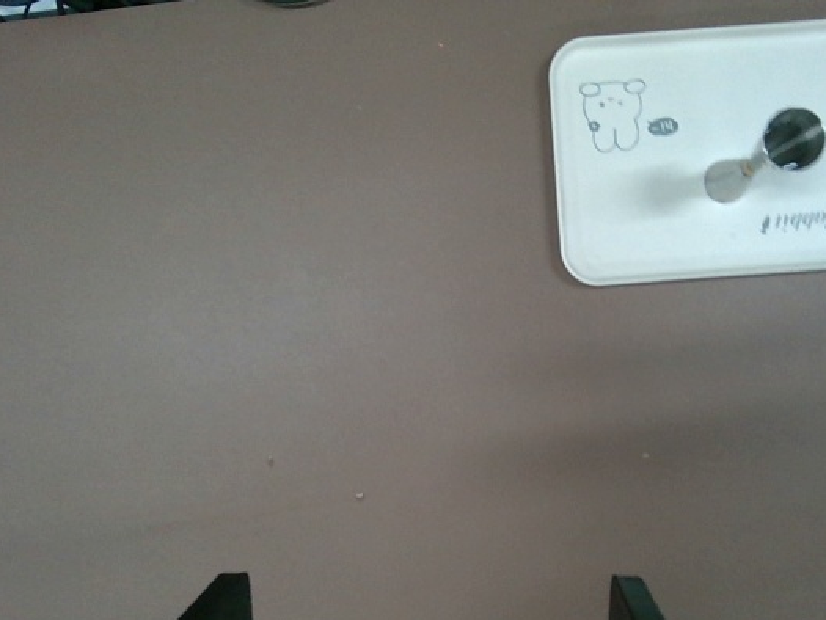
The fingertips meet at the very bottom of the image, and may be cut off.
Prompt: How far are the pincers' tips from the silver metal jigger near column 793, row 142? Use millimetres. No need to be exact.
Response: 445 millimeters

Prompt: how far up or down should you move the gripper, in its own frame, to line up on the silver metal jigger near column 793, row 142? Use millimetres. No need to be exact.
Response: up 215 millimeters

